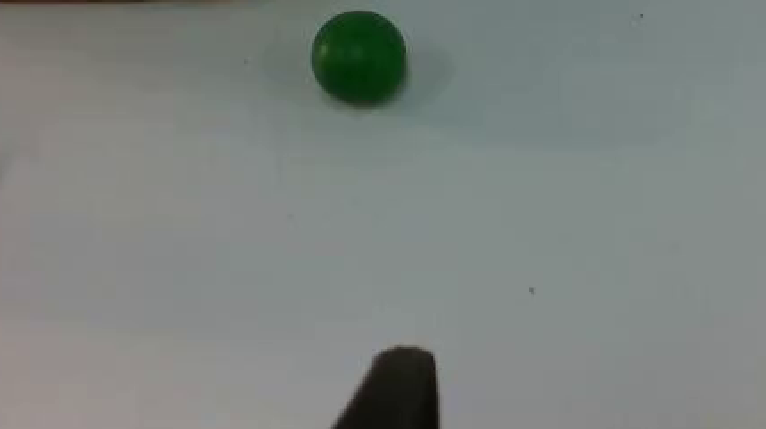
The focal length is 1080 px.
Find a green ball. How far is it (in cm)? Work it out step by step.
Position in the image: (357, 47)
Opposite edges: (312, 57), (405, 57)
Span in pixels = 405 - 312 = 93 px
True span ≈ 4.3 cm
Depth = focal length * true span / span in pixels = 1080 * 4.3 / 93 = 49.9 cm
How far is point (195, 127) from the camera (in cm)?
51.6
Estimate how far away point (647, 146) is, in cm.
49.9
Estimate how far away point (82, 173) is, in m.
0.501
